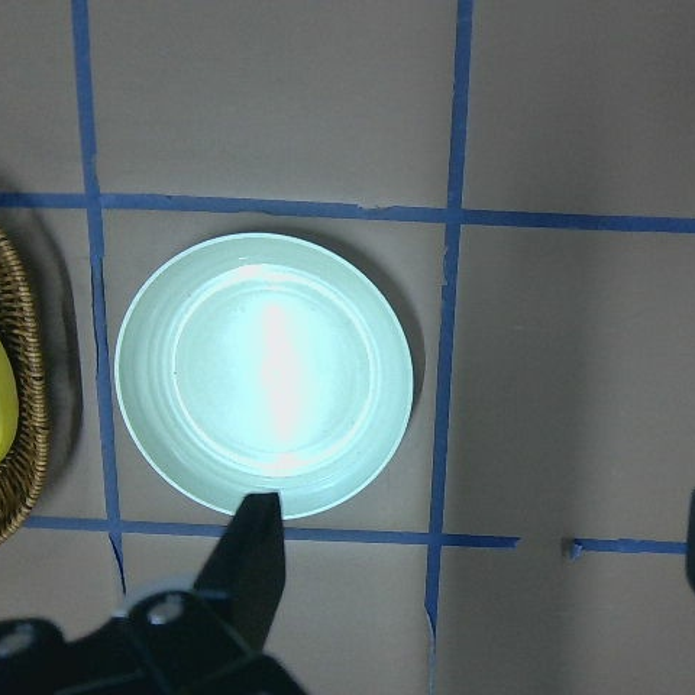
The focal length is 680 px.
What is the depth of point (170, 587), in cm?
51.2
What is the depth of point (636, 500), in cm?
49.7
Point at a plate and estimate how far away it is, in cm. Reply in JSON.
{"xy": [265, 358], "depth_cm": 46.4}
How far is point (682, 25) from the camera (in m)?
0.42
